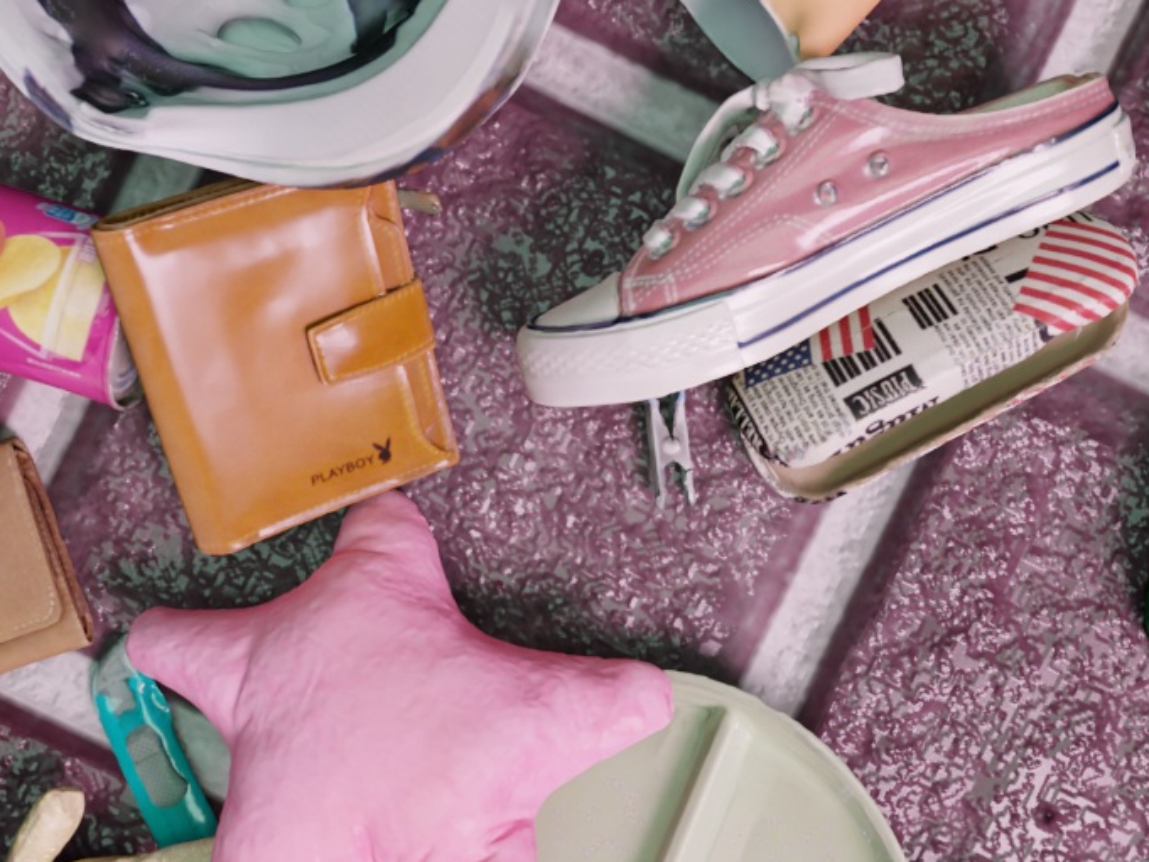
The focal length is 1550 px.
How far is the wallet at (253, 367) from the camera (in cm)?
57.1
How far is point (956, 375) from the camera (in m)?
0.548
